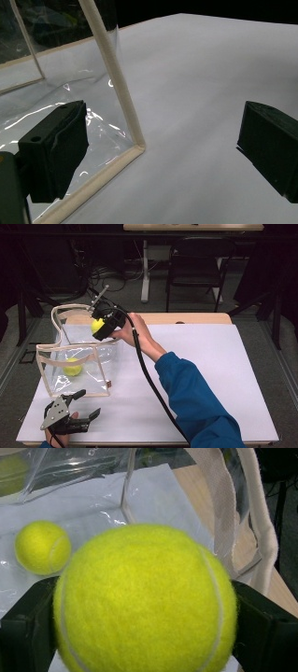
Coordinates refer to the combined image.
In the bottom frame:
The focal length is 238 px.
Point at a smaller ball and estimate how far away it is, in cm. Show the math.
Pixel: (42, 547)
Edges: (30, 570), (53, 523)
Span in pixels = sqrt((53 - 30)^2 + (570 - 523)^2) = 52 px
True span ≈ 6.2 cm
Distance from the camera = focal length * true span / span in pixels = 238 * 6.2 / 52 = 28.4 cm
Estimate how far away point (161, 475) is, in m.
0.411
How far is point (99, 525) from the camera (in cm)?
35.8
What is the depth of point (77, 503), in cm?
36.1
